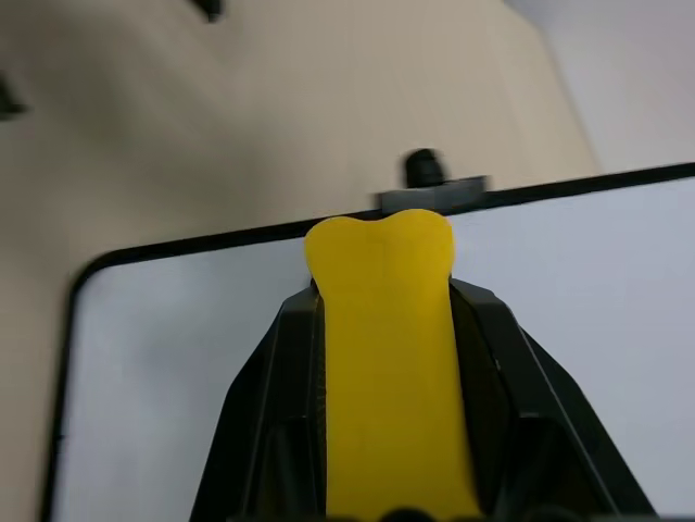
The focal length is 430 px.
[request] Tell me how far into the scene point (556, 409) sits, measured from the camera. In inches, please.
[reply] ~2.4 in.
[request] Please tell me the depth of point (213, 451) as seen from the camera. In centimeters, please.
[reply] ~5.9 cm.
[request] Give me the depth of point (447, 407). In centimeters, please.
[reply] ~8.0 cm.
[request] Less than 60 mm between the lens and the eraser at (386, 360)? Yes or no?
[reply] No.
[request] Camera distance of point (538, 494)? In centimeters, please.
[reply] ~6.3 cm.
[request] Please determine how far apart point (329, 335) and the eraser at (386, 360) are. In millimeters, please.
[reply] ~12 mm.
